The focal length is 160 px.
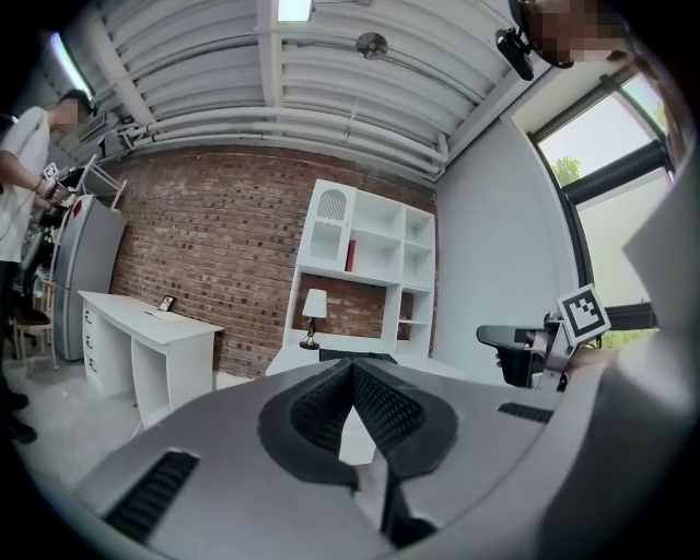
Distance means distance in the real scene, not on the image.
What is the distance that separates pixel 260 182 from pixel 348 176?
845 mm

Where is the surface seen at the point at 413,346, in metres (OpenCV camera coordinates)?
(0.512, 0.537, 1.247)

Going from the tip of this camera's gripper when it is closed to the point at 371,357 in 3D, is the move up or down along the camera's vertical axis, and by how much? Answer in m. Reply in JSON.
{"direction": "down", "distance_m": 0.388}

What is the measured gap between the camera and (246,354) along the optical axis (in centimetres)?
110.1

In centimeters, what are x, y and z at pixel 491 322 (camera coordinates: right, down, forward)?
(101.1, 30.1, 96.2)

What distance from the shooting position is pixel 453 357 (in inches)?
47.99

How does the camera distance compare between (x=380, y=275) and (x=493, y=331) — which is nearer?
(x=493, y=331)

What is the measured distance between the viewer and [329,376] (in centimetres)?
8.4

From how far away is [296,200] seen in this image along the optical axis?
135.1 centimetres

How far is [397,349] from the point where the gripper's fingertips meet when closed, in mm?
1335

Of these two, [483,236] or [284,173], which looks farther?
[284,173]

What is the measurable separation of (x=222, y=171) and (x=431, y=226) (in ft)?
6.74

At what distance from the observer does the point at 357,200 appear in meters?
1.24

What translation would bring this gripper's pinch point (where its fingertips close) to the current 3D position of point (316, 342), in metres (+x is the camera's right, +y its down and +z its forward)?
(-0.239, 0.369, 0.952)

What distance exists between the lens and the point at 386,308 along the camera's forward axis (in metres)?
1.28

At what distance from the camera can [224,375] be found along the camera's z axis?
1027 mm

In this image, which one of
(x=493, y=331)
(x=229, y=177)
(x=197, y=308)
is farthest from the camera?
(x=229, y=177)

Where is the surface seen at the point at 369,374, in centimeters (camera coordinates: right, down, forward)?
(1.1, 5.6, 9.0)

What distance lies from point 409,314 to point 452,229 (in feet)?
3.12

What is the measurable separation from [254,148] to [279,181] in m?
0.58

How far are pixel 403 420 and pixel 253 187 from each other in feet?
5.84

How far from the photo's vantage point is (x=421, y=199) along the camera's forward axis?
1664 millimetres

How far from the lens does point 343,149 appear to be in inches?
53.65

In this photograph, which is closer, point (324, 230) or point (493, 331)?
point (493, 331)

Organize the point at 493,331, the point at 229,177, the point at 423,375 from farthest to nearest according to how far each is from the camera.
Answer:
the point at 229,177 → the point at 493,331 → the point at 423,375

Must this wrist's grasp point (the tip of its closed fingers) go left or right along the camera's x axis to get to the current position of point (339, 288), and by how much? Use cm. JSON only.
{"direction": "left", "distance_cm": 10.1}

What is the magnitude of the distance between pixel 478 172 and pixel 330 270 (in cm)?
160.1
